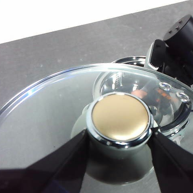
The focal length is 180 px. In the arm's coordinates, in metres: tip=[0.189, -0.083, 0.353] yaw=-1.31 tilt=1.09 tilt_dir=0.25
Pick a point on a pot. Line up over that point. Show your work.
Pot: pixel (148, 97)
Going straight down, the gripper lands at: (119, 133)
Offset right in the picture: about 0.035 m
Offset up in the picture: about 0.074 m
Picture right, in the arm's axes = (cos(yaw), sin(yaw)) = (cos(-1.31), sin(-1.31)) = (0.258, -0.966)
Picture up, in the arm's axes = (-sin(yaw), cos(yaw)) = (0.966, 0.258)
Move = offset right * picture right + offset up * picture up = 0.035 * (0.258, -0.966) + 0.074 * (0.966, 0.258) = (0.081, -0.015) m
New position = tip + move = (0.189, -0.083) + (0.081, -0.015) = (0.270, -0.098) m
Length of the move = sqrt(0.081^2 + (-0.015)^2) = 0.082 m
Lined up to begin with (within 0.02 m)? 0.082 >= 0.02, so no
